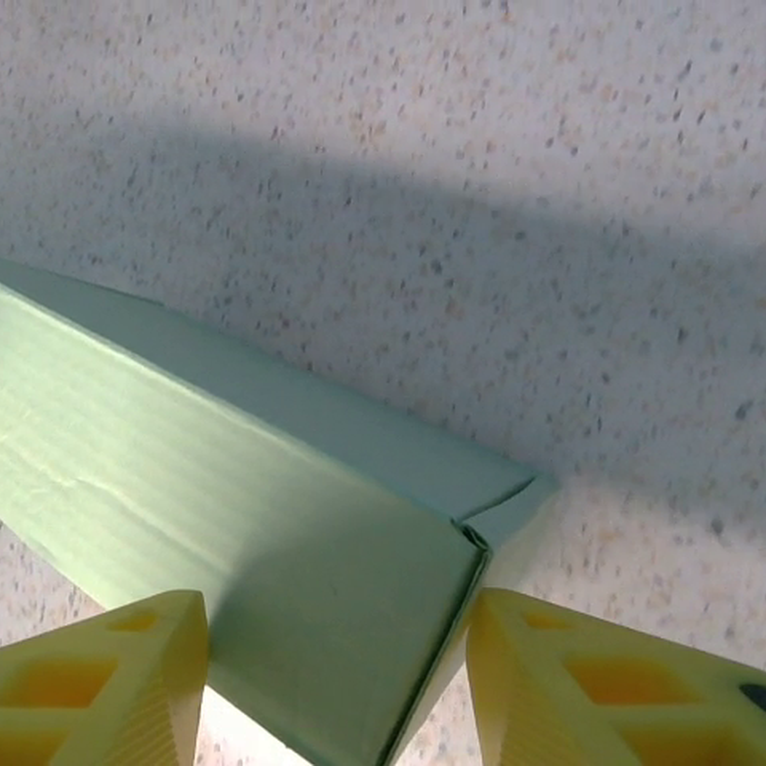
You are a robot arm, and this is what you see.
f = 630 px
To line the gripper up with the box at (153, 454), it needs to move 3.1cm left.
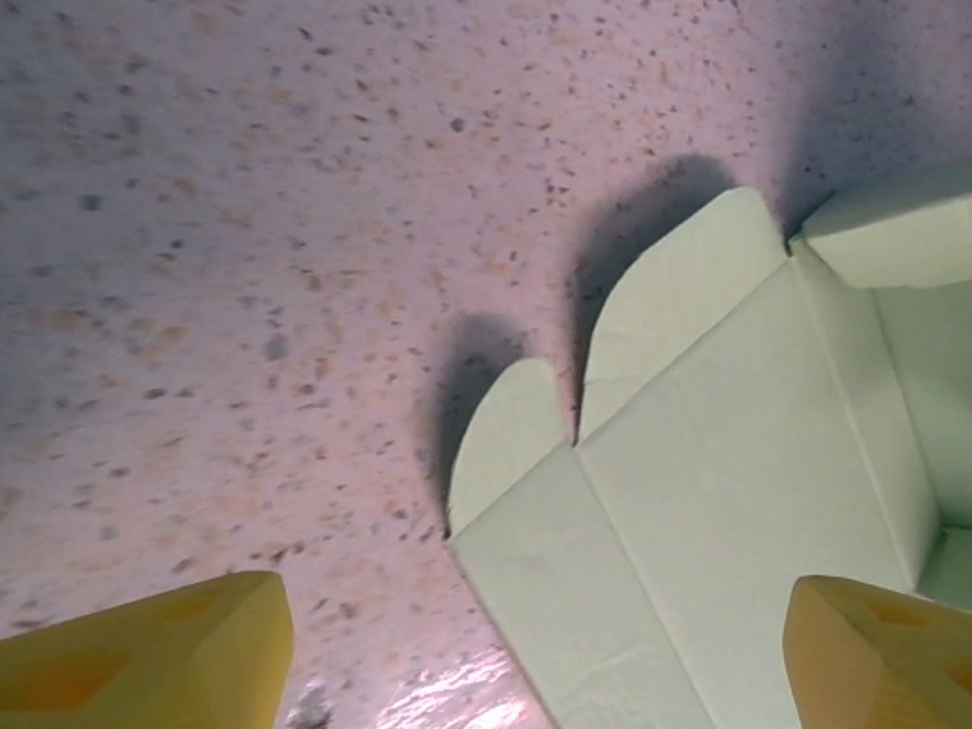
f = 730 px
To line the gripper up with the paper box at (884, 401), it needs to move 12.0cm right.
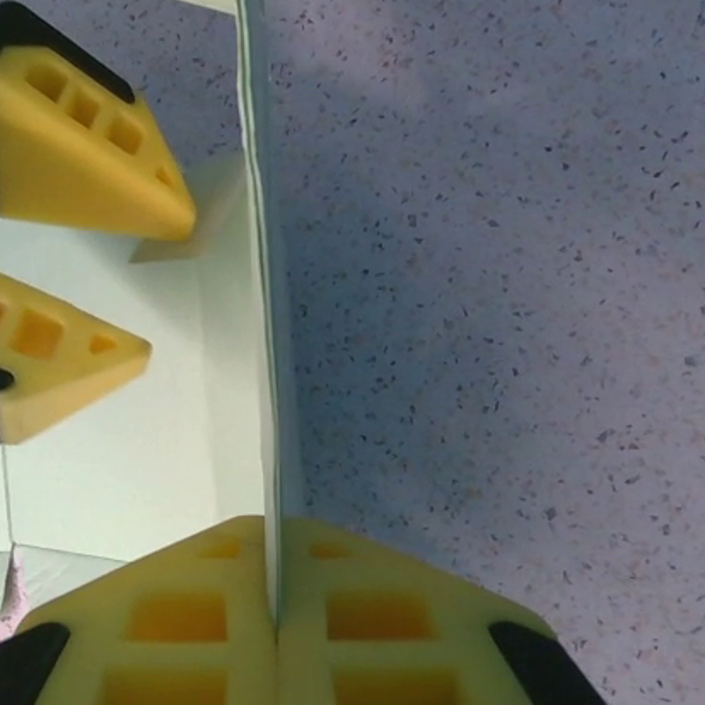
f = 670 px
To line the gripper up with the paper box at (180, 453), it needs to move 3.5cm left.
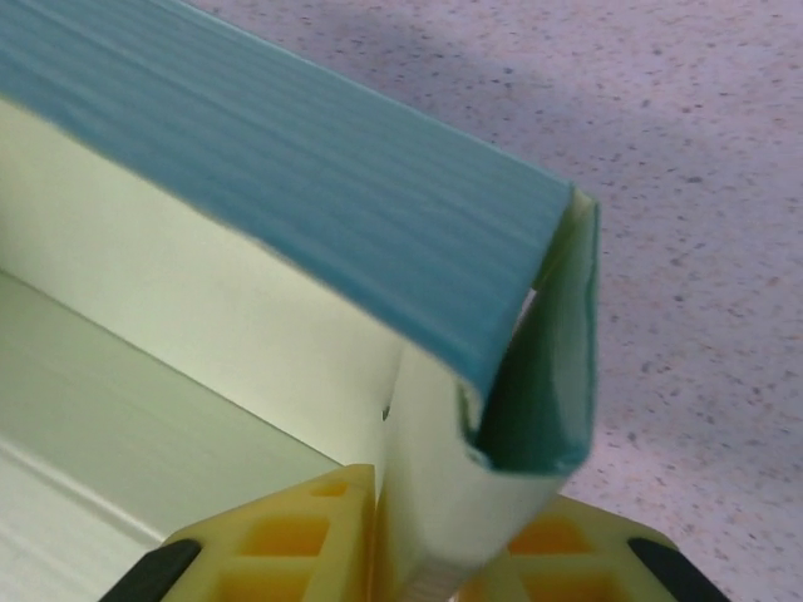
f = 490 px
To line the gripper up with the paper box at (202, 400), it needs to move 6.8cm left.
